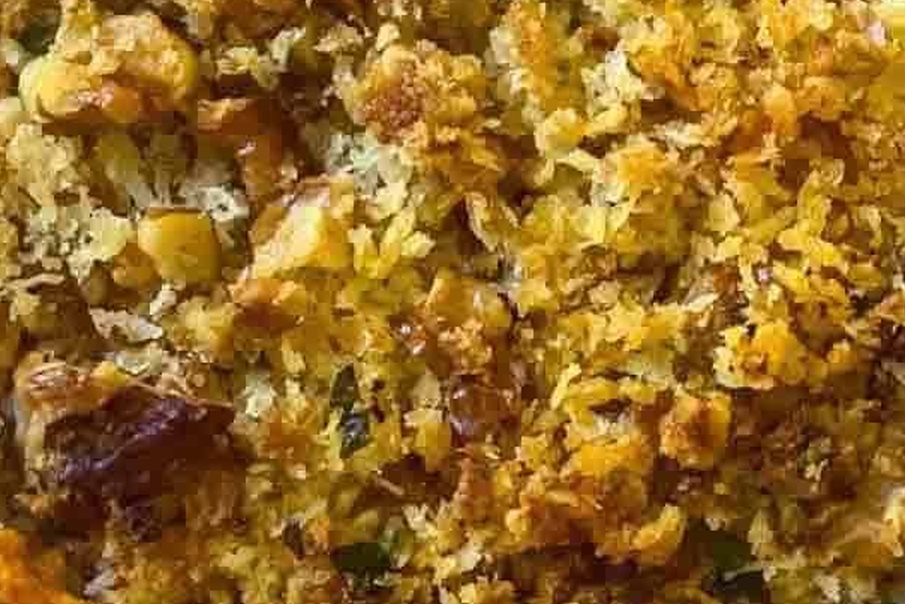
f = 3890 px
- width of the chopped walnut at (108, 438)?
- 1.8 centimetres
